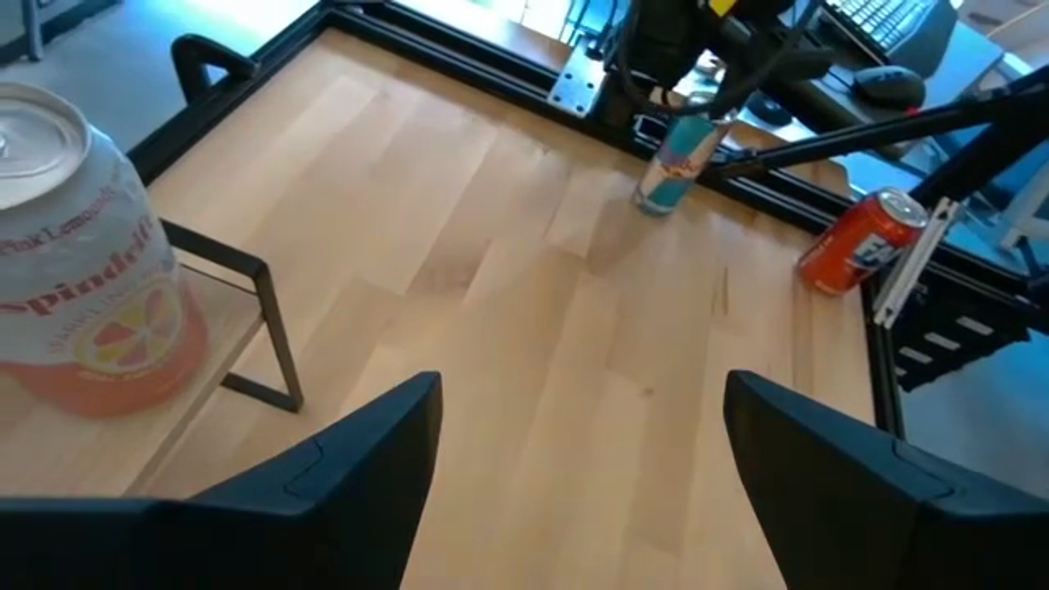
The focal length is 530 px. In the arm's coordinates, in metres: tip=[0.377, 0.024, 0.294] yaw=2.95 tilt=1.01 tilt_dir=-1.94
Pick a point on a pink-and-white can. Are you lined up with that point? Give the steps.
Pink-and-white can: at (82, 269)
Where the gripper would land if it went straight down: below the picture
Error right in the picture ≈ -0.131 m
Error up in the picture ≈ 0.048 m
Picture right, in the arm's axes = (cos(yaw), sin(yaw)) = (cos(2.95), sin(2.95)) = (-0.982, 0.190)
Picture up, in the arm's axes = (-sin(yaw), cos(yaw)) = (-0.190, -0.982)
Move = error right × picture right + error up × picture up = -0.131 × (-0.982, 0.190) + 0.048 × (-0.190, -0.982) = (0.120, -0.072) m
Target = tip + move = (0.377, 0.024) + (0.120, -0.072) = (0.497, -0.048) m
Distance to move = √(0.120² + (-0.072)²) = 0.140 m
Lined up (within 0.02 m)? 0.140 ≥ 0.02, so no
